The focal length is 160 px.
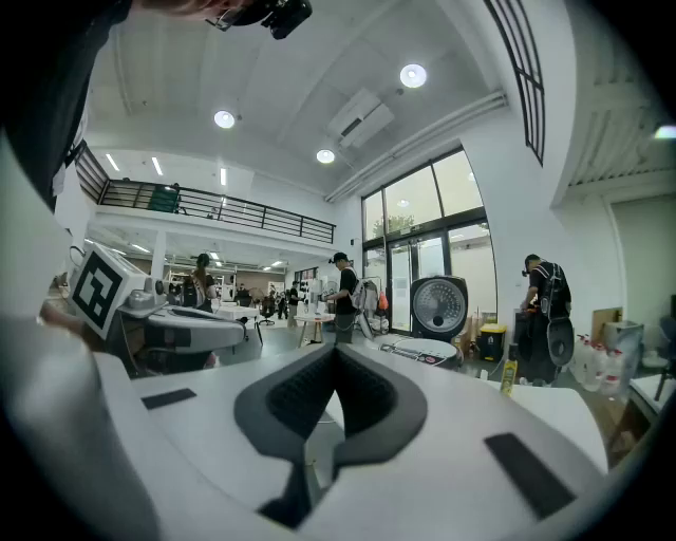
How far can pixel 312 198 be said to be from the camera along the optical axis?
5.823 m

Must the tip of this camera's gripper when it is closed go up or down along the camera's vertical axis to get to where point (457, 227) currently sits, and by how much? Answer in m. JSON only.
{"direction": "up", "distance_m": 0.905}

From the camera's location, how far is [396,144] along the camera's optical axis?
367.2 centimetres

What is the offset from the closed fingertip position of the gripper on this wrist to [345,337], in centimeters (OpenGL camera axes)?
(10.9, -95.3, -203.7)

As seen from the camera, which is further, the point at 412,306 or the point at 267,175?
the point at 267,175

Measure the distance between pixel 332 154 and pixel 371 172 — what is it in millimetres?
1329

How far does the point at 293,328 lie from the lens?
4.542 meters

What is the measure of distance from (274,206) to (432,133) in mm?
4985

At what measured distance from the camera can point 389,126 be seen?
352.9cm

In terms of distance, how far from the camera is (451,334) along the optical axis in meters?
0.556

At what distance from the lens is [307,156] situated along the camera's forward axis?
4.983 meters

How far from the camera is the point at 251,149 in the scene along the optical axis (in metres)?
4.145

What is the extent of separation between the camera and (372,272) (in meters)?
4.900

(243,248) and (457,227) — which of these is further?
(243,248)

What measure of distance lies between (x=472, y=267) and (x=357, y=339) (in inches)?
117.71

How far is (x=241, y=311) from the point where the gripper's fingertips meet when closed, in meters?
3.020

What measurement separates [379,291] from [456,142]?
4.298 m

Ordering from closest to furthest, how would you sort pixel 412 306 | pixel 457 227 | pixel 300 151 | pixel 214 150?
pixel 412 306 < pixel 457 227 < pixel 214 150 < pixel 300 151

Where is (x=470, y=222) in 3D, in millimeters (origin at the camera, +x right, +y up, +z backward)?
(2766, 930, -2716)

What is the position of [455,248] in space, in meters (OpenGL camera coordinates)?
(2.530, 0.386, -2.981)

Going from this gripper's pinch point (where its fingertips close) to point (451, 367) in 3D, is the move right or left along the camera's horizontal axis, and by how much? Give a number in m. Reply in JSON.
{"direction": "right", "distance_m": 0.341}

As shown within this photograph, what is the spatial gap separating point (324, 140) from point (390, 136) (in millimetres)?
2040

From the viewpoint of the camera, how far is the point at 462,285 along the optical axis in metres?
0.540

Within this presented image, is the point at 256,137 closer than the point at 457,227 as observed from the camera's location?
No

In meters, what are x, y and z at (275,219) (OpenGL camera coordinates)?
(-2.052, 1.533, -4.827)

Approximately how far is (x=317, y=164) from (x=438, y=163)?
414.0cm

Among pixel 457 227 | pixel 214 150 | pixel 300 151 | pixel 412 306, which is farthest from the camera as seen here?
pixel 300 151
